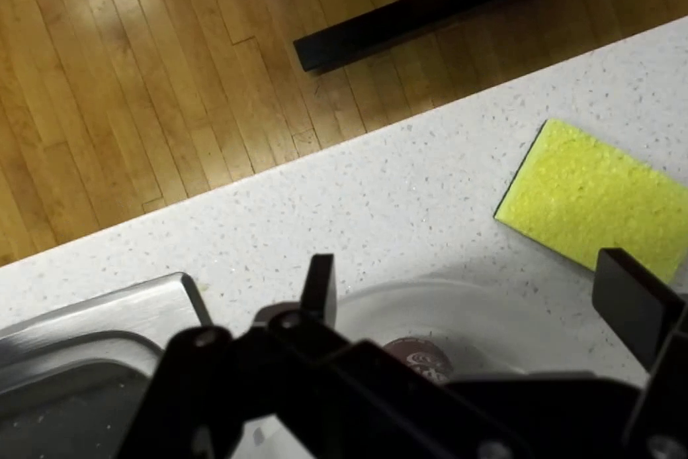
the yellow sponge distance from viewpoint - 0.297m
object length the yellow sponge - 0.114m
the yellow sponge - width - 0.070m
